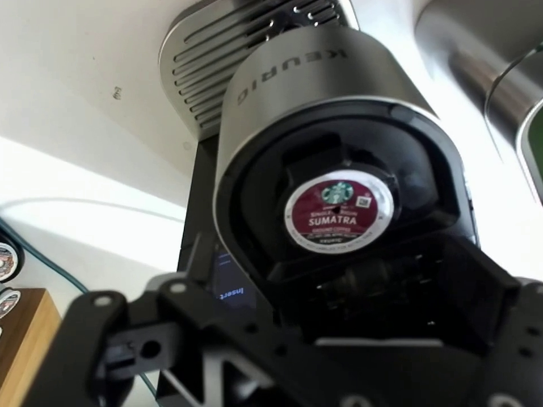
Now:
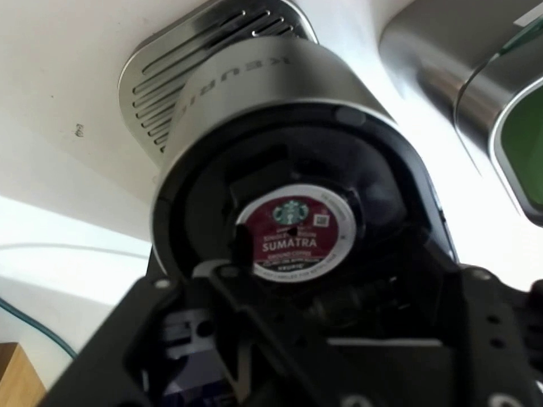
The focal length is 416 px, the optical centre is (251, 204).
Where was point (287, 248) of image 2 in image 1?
[330, 224]
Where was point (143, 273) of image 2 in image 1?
[166, 233]
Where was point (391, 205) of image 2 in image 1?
[426, 192]
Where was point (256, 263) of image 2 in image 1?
[301, 235]
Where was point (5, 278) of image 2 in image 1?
[38, 229]
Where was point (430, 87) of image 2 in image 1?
[462, 73]
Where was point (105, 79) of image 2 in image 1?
[145, 44]
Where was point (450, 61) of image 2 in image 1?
[487, 51]
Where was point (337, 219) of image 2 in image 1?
[378, 202]
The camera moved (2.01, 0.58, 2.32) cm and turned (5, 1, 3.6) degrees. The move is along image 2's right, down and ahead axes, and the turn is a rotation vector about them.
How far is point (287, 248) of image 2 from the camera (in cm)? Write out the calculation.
In image 1: (330, 224)
Lens distortion: small
Corrected for the turn = (330, 224) rotated by (-5, -1, -3.6) degrees = (325, 256)
Parallax in x = 325 - 287 = 38 px
Pixels from centre = 325 - 251 = 74 px
Depth = (focal length * move right - pixels from centre * move ahead) / parallax = (416 * 2.01 - 74 * 2.32) / 38 = (836.16 - 171.68) / 38 = 664.48 / 38 = 17.5 cm
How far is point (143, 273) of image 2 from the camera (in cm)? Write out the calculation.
In image 1: (166, 233)
Lens distortion: small
Corrected for the turn = (166, 233) rotated by (-5, -1, -3.6) degrees = (161, 276)
Parallax in x = 161 - 143 = 18 px
Pixels from centre = 161 - 251 = -90 px
Depth = (focal length * move right - pixels from centre * move ahead) / parallax = (416 * 2.01 - (-90) * 2.32) / 18 = (836.16 - (-208.8)) / 18 = 1044.96 / 18 = 58.1 cm
